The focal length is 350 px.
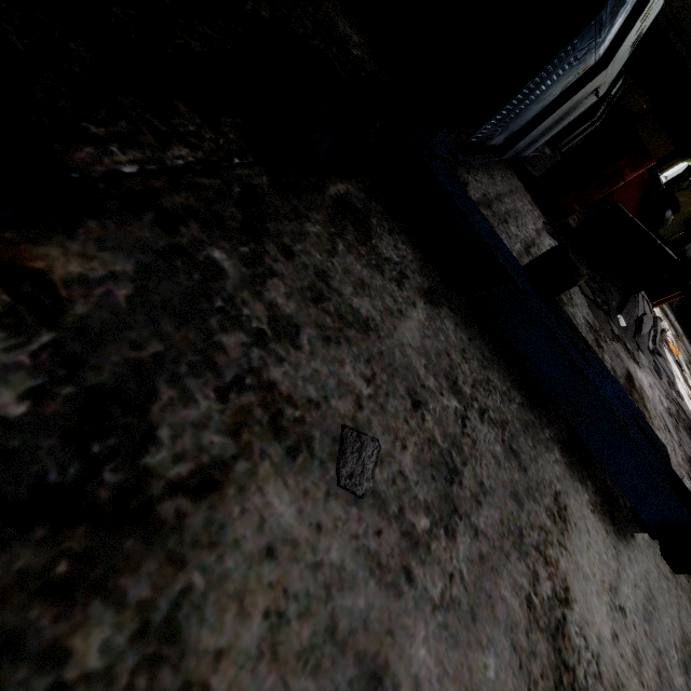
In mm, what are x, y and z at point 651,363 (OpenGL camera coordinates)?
(3890, -226, -4391)

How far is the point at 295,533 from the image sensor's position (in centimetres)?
70

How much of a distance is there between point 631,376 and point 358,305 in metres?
3.49

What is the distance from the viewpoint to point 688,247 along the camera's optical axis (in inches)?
249

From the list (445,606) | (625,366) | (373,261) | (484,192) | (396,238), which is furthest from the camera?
(625,366)

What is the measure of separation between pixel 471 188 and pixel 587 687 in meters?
2.69

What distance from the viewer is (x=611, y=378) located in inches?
67.4

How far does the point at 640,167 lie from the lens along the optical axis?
11.8 feet

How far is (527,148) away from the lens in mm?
4523

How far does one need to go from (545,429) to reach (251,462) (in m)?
1.48

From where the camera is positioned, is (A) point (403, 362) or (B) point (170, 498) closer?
(B) point (170, 498)

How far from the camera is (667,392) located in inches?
167

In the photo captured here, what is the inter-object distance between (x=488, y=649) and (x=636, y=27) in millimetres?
4797

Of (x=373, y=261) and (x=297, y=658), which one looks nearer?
(x=297, y=658)

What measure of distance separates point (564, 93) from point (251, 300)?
4.05 meters

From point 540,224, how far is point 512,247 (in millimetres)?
1462

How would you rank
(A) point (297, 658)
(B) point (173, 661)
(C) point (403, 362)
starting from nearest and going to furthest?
(B) point (173, 661) → (A) point (297, 658) → (C) point (403, 362)

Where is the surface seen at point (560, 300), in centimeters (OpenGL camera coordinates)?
(177, 37, -284)

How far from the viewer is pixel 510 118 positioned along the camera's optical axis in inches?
112

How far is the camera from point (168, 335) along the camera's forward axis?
0.70 m

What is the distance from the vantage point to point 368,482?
833 mm

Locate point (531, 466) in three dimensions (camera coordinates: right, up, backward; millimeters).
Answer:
(756, -493, -1402)

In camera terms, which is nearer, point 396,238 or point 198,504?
point 198,504
